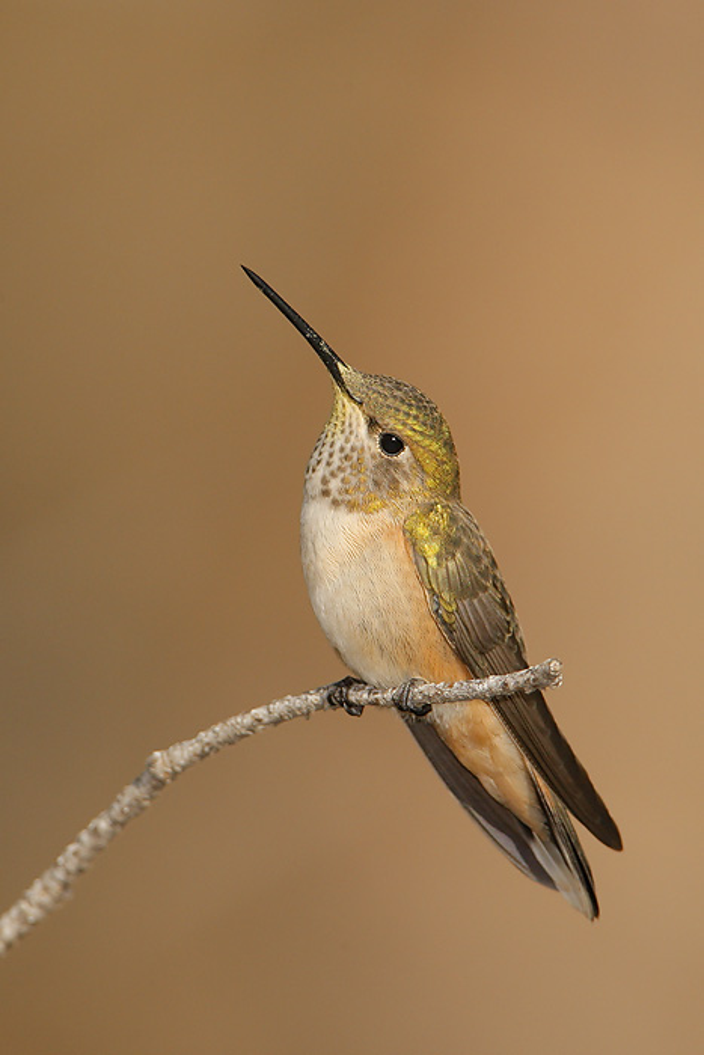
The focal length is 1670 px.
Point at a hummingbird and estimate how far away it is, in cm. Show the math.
Pixel: (434, 617)
Edges: (244, 269), (588, 915)
Span in pixels = √((588 - 244)² + (915 - 269)²) = 732 px
Real span ≈ 8.4 cm
Depth = focal length × real span / span in pixels = 1670 × 8.4 / 732 = 19.2 cm
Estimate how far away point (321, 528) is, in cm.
18.9
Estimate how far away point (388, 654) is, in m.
0.189
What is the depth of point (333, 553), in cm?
18.8
